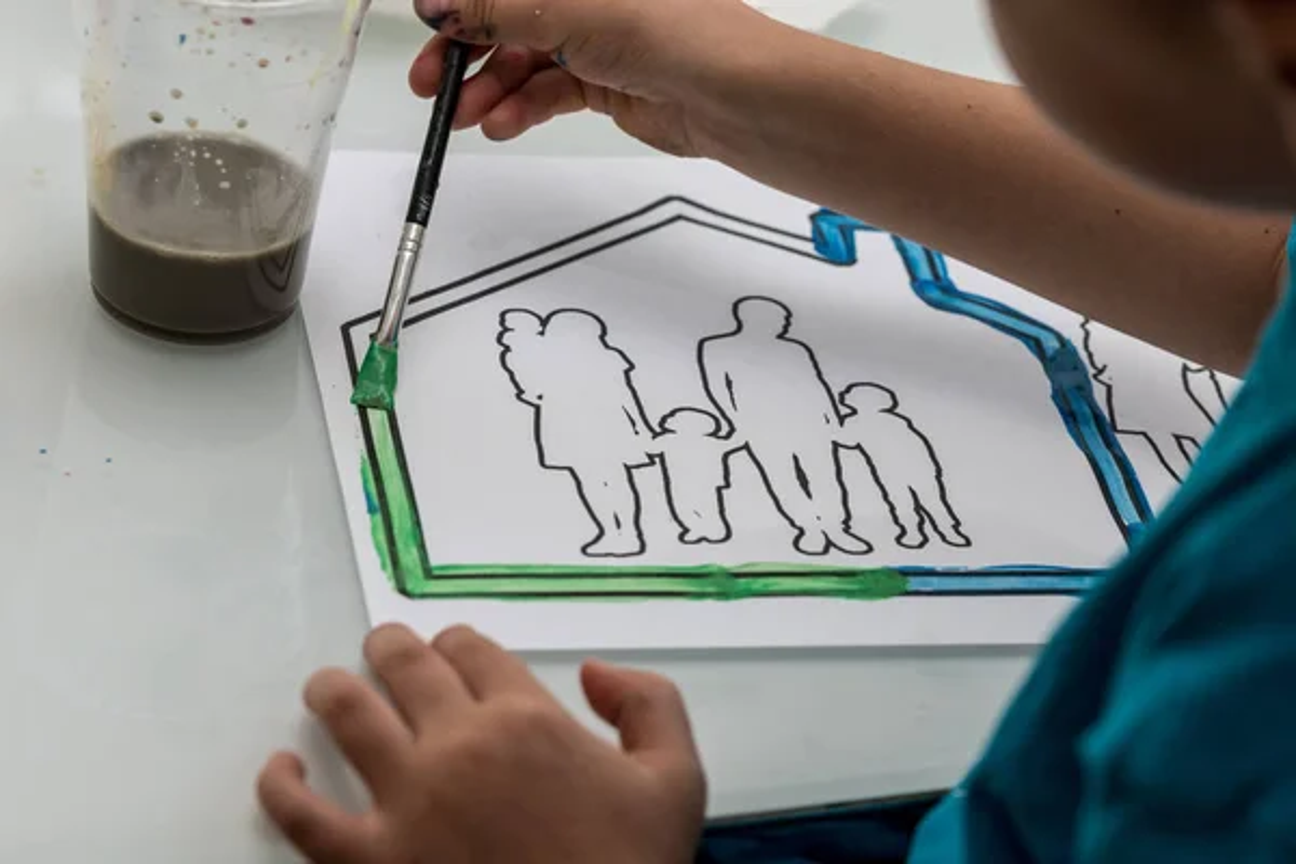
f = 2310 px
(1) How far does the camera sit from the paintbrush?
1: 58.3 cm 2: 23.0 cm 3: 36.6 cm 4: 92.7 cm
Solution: 1
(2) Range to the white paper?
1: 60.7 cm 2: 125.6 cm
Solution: 1
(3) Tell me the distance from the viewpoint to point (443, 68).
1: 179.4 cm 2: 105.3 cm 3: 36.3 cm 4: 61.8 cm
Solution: 4
